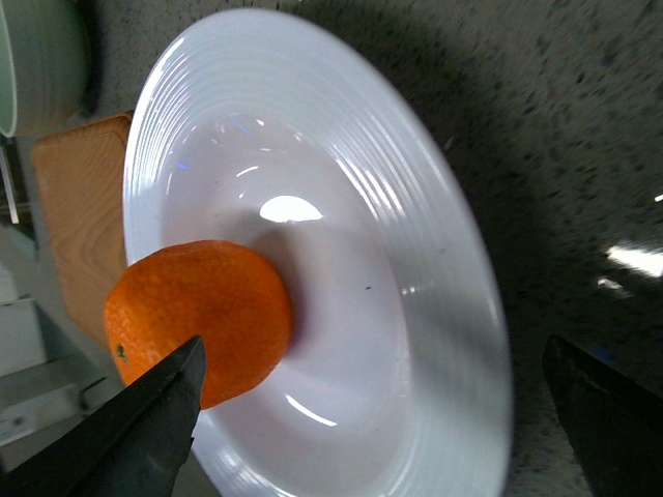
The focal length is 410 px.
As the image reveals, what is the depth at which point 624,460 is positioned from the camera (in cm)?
7.9

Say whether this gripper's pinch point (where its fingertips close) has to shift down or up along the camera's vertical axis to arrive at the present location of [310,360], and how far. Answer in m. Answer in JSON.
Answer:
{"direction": "down", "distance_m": 0.025}

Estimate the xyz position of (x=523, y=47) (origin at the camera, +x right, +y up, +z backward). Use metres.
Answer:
(0.048, 0.051, -0.102)

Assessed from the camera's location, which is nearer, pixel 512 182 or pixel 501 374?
pixel 501 374

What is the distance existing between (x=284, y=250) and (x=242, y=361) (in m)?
0.052

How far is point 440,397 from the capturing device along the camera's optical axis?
106mm

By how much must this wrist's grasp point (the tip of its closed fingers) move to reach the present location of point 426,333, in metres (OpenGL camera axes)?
(0.016, 0.002, -0.004)

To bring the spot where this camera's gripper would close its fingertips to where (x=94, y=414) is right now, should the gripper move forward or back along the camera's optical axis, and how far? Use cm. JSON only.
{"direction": "back", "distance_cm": 3.0}

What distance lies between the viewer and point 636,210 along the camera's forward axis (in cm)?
9.3

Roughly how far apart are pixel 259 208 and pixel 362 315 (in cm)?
6.8

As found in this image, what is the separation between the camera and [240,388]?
161 mm

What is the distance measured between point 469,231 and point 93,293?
0.407 m

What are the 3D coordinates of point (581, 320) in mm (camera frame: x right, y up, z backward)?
(65, -18, -107)

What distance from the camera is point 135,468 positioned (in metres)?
0.068

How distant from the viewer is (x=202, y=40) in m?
0.141

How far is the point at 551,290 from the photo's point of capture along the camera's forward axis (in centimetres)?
11.1

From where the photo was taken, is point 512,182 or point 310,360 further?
point 310,360

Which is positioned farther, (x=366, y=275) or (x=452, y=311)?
(x=366, y=275)

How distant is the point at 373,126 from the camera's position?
0.100 meters

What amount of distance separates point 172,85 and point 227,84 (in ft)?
0.124

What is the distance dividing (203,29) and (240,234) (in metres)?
0.091

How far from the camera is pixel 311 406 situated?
18.4cm

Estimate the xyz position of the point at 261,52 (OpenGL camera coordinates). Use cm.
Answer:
(-2.1, 6.0, -12.3)

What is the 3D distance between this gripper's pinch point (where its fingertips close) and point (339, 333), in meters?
0.068

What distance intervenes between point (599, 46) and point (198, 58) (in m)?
0.123

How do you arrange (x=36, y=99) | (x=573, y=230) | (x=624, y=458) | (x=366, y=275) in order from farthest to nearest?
(x=36, y=99) > (x=366, y=275) > (x=573, y=230) > (x=624, y=458)

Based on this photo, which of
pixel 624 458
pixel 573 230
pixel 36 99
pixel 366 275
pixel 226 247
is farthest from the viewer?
pixel 36 99
